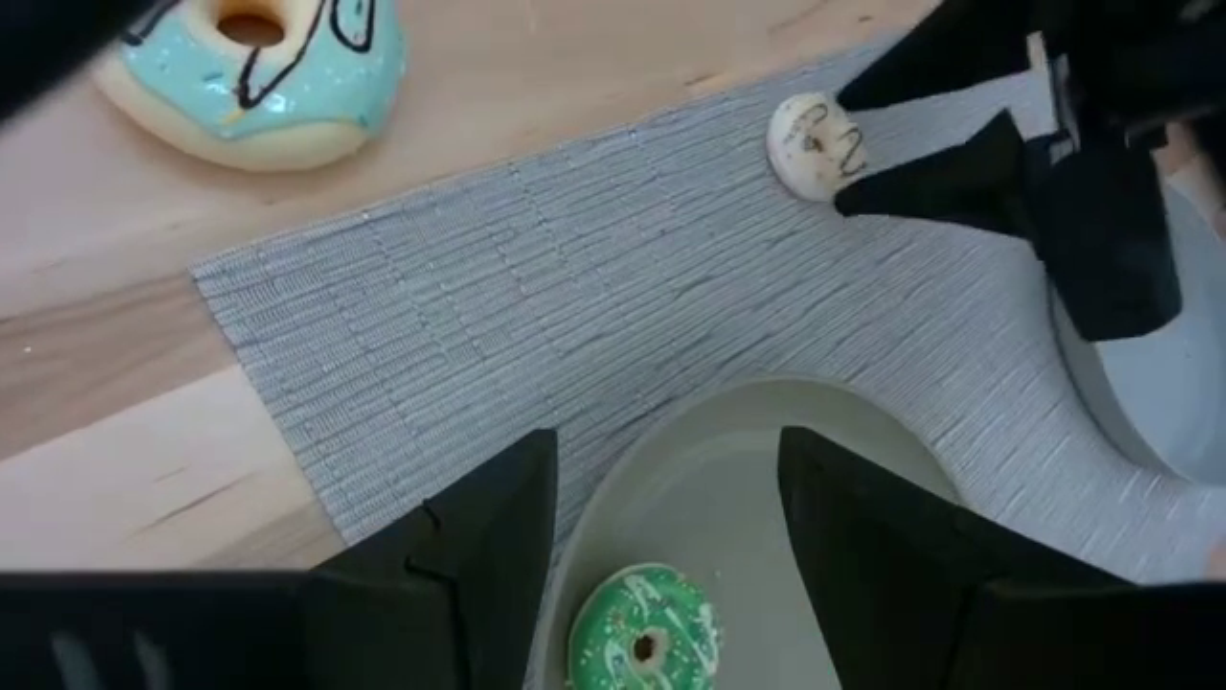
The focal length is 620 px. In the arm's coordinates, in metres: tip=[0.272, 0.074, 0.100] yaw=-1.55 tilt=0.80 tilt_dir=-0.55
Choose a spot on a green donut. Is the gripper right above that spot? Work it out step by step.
Green donut: at (644, 633)
Where the gripper would land: (493, 496)
Gap right in the image ≈ 0.043 m
Gap up in the image ≈ -0.041 m
Image right, in the arm's axes = (cos(yaw), sin(yaw)) = (cos(-1.55), sin(-1.55)) = (0.021, -1.000)
Image up, in the arm's axes = (-sin(yaw), cos(yaw)) = (1.000, 0.021)
Move = gap right * image right + gap up * image up = 0.043 * (0.021, -1.000) + (-0.041) * (1.000, 0.021) = (-0.040, -0.044) m
Target = tip + move = (0.272, 0.074) + (-0.040, -0.044) = (0.232, 0.030) m
Length of the move = sqrt((-0.040)^2 + (-0.044)^2) = 0.059 m
Lined up (within 0.02 m)? 0.059 >= 0.02, so no
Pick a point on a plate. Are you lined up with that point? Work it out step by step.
Plate: at (753, 583)
Where the gripper would land: (493, 496)
Gap right in the image ≈ 0.095 m
Gap up in the image ≈ -0.029 m
Image right, in the arm's axes = (cos(yaw), sin(yaw)) = (cos(-1.55), sin(-1.55)) = (0.021, -1.000)
Image up, in the arm's axes = (-sin(yaw), cos(yaw)) = (1.000, 0.021)
Move = gap right * image right + gap up * image up = 0.095 * (0.021, -1.000) + (-0.029) * (1.000, 0.021) = (-0.027, -0.096) m
Target = tip + move = (0.272, 0.074) + (-0.027, -0.096) = (0.245, -0.022) m
Length of the move = sqrt((-0.027)^2 + (-0.096)^2) = 0.100 m
Lined up (within 0.02 m)? 0.100 >= 0.02, so no
